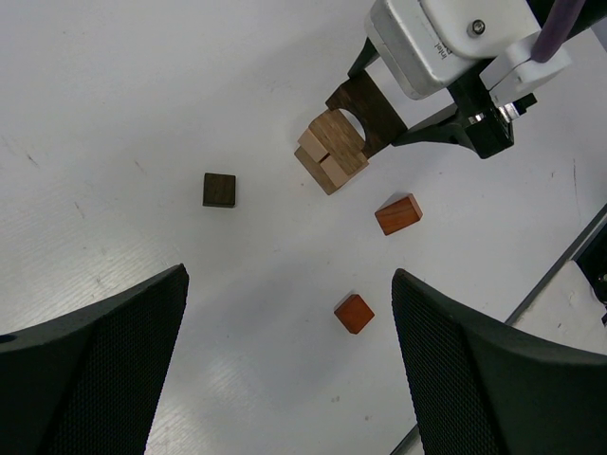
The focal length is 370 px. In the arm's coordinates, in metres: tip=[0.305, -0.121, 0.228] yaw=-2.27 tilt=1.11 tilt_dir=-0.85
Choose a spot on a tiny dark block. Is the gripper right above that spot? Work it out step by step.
Tiny dark block: at (220, 187)
Going straight down, the gripper lands at: (228, 293)
Gap right in the image ≈ -0.014 m
Gap up in the image ≈ 0.099 m
Image right, in the arm's axes = (cos(yaw), sin(yaw)) = (cos(-2.27), sin(-2.27)) = (-0.644, -0.765)
Image up, in the arm's axes = (-sin(yaw), cos(yaw)) = (0.765, -0.644)
Move = gap right × image right + gap up × image up = -0.014 × (-0.644, -0.765) + 0.099 × (0.765, -0.644) = (0.085, -0.053) m
New position = tip + move = (0.305, -0.121) + (0.085, -0.053) = (0.390, -0.174) m
Distance to move = √(0.085² + (-0.053)²) = 0.100 m
Lined up (within 0.02 m)? 0.100 ≥ 0.02, so no
